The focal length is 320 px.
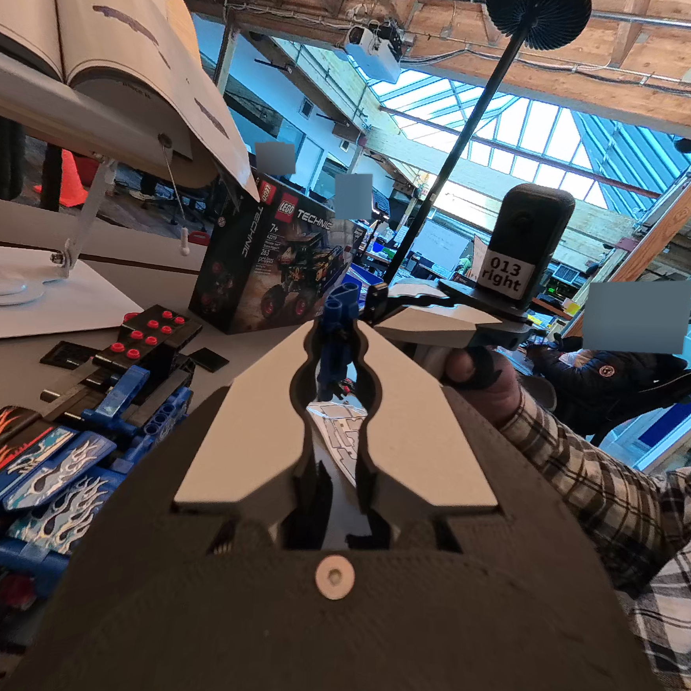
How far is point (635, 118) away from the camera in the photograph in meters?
3.21

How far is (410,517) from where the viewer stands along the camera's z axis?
6.5 cm

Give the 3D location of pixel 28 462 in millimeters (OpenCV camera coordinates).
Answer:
(-119, 44, 114)

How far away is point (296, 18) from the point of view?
4.89m

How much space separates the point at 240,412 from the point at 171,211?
4.70m

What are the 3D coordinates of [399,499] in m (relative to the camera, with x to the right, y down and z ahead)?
(0.011, 0.032, 0.066)

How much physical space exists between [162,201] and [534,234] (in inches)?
184.25

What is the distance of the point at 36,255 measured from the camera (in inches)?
13.72

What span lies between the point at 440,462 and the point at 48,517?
5.50 inches

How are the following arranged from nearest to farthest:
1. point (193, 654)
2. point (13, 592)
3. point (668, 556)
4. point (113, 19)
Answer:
1. point (193, 654)
2. point (13, 592)
3. point (113, 19)
4. point (668, 556)

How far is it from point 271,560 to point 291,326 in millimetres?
494

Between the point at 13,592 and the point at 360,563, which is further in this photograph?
the point at 13,592

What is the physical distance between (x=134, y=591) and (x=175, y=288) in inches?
18.46

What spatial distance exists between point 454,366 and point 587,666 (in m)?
0.17

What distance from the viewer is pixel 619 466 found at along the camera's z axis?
315mm

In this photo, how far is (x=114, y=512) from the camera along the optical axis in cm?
5.9

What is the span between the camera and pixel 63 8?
0.726ft

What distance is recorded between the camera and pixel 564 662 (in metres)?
0.04

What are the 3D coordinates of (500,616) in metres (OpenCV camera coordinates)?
(0.022, 0.038, 0.044)

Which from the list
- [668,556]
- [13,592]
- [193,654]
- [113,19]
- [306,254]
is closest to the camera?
[193,654]

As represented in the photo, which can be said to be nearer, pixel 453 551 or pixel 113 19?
pixel 453 551

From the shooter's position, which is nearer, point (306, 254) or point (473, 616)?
point (473, 616)

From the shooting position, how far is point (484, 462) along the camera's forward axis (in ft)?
0.23
